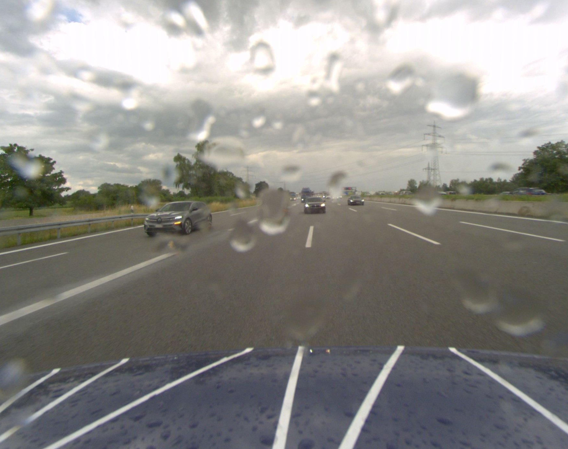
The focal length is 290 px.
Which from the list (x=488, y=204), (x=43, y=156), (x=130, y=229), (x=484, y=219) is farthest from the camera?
(x=43, y=156)

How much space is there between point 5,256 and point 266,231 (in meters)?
9.28

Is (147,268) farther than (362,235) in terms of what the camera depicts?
No

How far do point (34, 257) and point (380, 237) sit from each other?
11.8 m

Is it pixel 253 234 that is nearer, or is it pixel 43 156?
pixel 253 234

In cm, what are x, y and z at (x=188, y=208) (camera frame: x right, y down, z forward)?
(-458, -85, 1460)

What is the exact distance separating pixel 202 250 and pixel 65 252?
4967 mm

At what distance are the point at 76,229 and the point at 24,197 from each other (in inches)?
1074

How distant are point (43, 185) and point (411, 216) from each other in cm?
4370

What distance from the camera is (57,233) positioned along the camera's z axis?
48.2 feet

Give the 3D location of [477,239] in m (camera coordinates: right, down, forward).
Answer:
(6.41, 0.51, 9.37)

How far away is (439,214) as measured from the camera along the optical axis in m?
19.6

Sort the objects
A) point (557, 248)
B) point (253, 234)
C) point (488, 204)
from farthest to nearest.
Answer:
point (488, 204) > point (253, 234) > point (557, 248)

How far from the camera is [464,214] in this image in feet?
60.8

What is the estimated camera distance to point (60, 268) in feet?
27.0

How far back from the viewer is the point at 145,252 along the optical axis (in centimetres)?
1004

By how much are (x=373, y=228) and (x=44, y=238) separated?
49.6 feet

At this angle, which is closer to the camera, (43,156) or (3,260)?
(3,260)

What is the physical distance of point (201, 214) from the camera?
48.9ft

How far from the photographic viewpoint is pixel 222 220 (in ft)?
71.9

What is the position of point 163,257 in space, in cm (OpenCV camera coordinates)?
(-347, 92, 893)

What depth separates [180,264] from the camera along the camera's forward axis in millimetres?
7971

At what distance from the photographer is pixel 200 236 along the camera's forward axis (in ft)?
43.6
